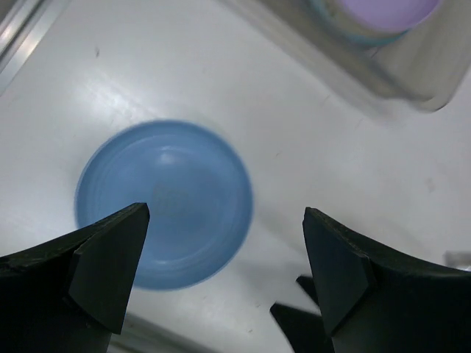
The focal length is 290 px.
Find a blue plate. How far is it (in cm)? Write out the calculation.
Location: (172, 165)
Edges: (110, 139), (227, 262)
Size in the image = sqrt((227 - 110)^2 + (262 - 139)^2) = 170 px
Real size: about 20.1 cm
Depth = focal length * real size / size in the image = 290 * 20.1 / 170 = 34.3 cm
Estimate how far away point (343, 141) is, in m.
0.411
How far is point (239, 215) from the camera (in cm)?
36.7
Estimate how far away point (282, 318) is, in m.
0.260
